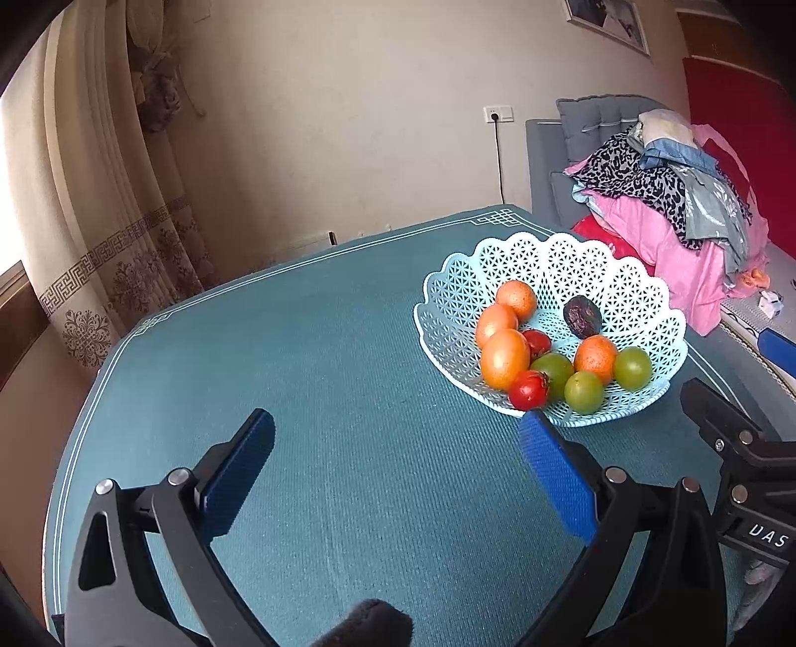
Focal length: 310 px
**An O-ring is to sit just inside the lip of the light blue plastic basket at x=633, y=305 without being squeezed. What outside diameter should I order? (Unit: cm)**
21.0

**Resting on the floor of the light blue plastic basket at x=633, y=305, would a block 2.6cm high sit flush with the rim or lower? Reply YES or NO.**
YES

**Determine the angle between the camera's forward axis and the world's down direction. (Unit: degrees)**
52

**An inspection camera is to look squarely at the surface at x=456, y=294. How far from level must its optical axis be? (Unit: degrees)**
40

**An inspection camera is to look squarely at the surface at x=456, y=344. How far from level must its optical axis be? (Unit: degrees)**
50

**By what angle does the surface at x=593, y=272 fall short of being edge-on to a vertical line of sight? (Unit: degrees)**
36

